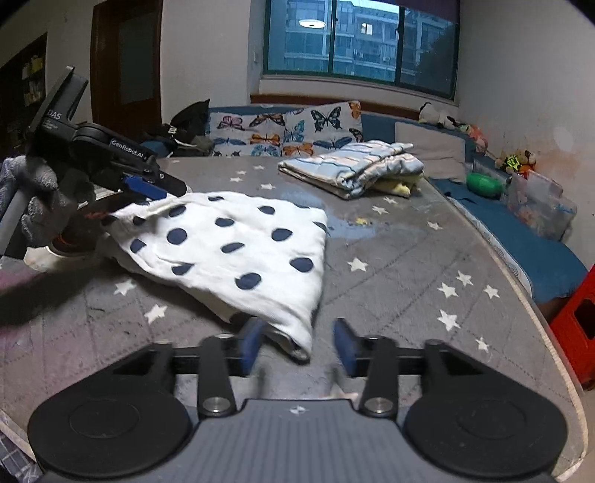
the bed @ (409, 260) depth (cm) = 30.5
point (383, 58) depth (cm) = 220.8
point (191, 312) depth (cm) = 22.4
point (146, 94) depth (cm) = 198.1
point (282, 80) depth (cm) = 226.1
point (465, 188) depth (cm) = 159.1
